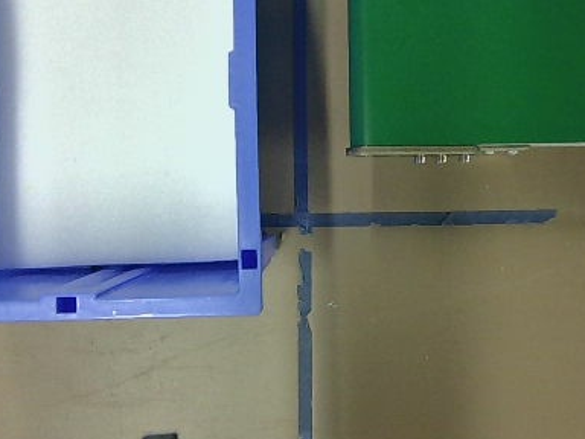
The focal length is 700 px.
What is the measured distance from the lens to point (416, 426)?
506 millimetres

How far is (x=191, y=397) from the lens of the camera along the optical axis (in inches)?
20.19

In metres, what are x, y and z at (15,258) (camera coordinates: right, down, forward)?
(-0.179, 0.025, 0.473)

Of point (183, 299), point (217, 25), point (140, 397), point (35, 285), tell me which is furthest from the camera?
point (140, 397)

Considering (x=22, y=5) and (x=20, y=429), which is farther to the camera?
(x=20, y=429)

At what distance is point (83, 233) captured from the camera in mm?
475

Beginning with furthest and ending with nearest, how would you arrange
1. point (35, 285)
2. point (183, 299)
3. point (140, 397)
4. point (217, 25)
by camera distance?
point (140, 397), point (217, 25), point (35, 285), point (183, 299)

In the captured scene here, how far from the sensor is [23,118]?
1.565 ft

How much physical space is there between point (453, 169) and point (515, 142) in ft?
0.253

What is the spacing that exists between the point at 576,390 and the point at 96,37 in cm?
41.6

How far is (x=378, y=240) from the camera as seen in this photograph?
19.85 inches

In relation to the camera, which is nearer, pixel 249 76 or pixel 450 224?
pixel 249 76

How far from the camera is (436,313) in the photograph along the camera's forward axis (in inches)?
19.83

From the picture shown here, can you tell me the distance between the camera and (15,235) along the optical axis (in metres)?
0.475

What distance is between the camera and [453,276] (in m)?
0.503

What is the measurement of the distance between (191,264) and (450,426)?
217 millimetres

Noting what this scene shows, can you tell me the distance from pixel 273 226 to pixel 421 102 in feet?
0.470

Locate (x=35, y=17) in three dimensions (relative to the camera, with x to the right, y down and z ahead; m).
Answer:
(-0.171, -0.135, 0.478)

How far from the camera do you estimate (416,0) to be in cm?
43.0

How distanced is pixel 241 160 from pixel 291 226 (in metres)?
0.141

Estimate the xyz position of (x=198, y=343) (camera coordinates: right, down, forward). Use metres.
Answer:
(-0.066, 0.088, 0.512)

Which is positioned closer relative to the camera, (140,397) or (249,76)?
(249,76)

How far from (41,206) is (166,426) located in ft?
0.581
